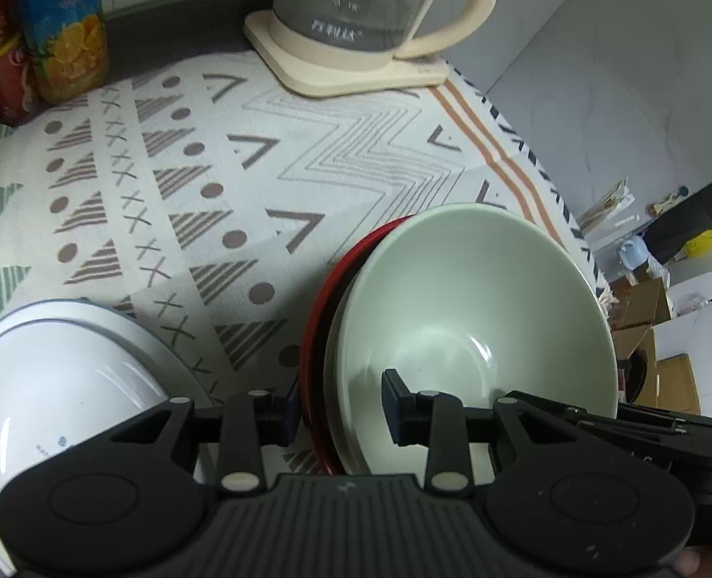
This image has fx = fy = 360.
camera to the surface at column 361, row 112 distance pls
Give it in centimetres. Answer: ~32.9 centimetres
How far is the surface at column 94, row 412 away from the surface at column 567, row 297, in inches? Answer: ~11.2 inches
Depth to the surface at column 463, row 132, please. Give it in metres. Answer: ~0.380 metres
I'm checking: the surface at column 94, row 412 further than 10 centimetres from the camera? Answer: Yep
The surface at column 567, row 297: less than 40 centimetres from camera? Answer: Yep
